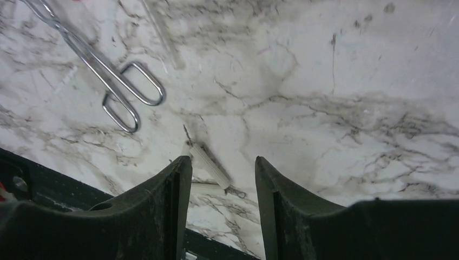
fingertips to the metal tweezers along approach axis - 0.138 m
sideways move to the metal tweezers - left: 0.151 m
